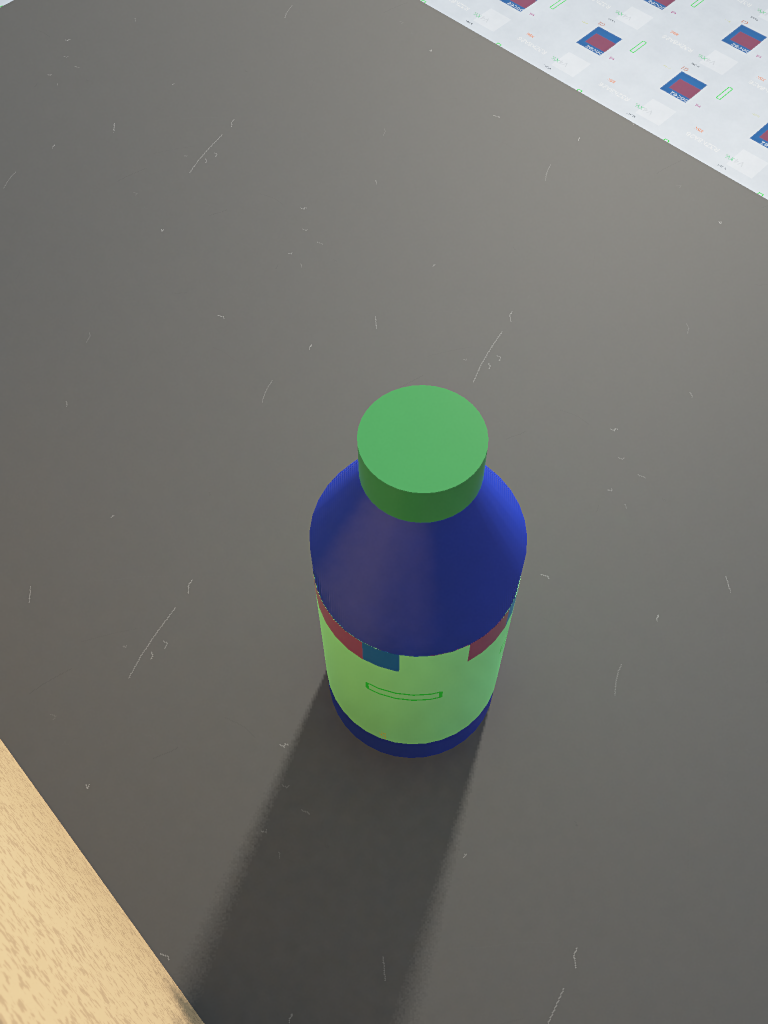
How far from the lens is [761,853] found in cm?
32.9

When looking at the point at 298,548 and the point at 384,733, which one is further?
the point at 298,548

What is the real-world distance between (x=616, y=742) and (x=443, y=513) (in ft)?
0.50

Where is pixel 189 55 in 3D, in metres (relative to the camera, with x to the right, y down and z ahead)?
(-0.102, -0.239, 0.538)

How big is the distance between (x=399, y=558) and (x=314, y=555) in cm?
3.0

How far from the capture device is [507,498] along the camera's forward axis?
0.27 meters

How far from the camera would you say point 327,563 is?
0.26 meters

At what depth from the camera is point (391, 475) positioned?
0.753ft

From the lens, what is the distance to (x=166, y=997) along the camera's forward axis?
0.862 ft

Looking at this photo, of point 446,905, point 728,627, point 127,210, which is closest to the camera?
point 446,905

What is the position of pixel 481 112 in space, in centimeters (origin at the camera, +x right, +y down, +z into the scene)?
(4.9, -20.0, 51.4)

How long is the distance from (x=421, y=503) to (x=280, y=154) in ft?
1.06

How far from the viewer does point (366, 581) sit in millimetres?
255

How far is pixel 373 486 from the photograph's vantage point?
0.769ft

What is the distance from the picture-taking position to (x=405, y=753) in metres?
0.34

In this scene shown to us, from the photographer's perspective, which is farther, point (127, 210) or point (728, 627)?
point (127, 210)

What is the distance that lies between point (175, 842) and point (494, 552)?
0.509 ft

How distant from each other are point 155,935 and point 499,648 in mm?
140

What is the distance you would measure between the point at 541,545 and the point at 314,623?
9.0cm

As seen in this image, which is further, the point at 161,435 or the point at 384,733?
the point at 161,435

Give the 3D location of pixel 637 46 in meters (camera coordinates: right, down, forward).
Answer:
(0.433, -0.796, 1.758)

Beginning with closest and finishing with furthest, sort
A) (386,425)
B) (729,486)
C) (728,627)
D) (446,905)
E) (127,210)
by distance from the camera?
(386,425) < (446,905) < (728,627) < (729,486) < (127,210)

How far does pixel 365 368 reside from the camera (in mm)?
431
